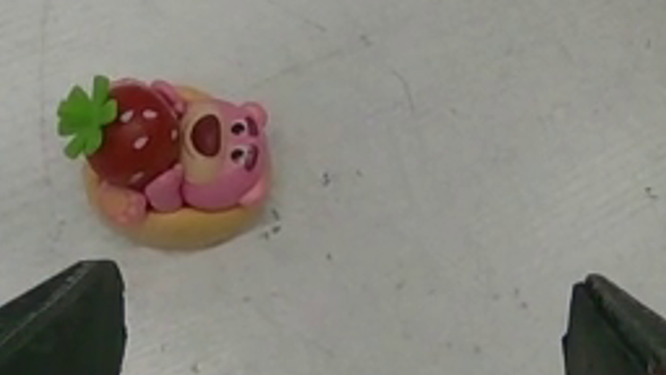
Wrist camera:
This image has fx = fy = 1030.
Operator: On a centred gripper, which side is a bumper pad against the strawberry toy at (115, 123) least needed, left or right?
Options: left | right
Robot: right
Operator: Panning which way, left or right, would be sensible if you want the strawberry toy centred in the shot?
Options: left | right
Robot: left
